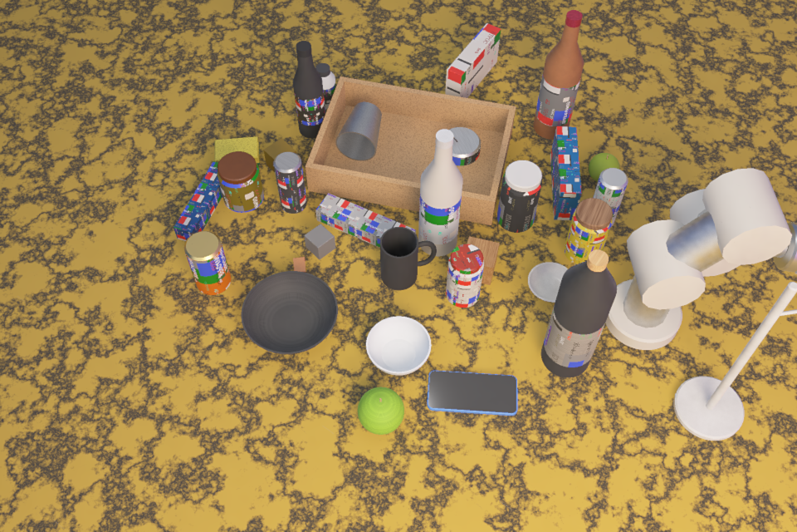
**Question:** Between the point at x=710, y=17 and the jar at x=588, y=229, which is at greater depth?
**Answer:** The point at x=710, y=17

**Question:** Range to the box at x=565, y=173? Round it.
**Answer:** 1.7 m

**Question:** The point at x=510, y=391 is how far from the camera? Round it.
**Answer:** 1.5 m

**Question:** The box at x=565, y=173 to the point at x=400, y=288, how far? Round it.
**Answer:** 0.4 m

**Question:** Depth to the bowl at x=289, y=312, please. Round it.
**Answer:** 1.6 m

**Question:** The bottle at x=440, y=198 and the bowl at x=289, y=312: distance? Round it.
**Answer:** 0.4 m

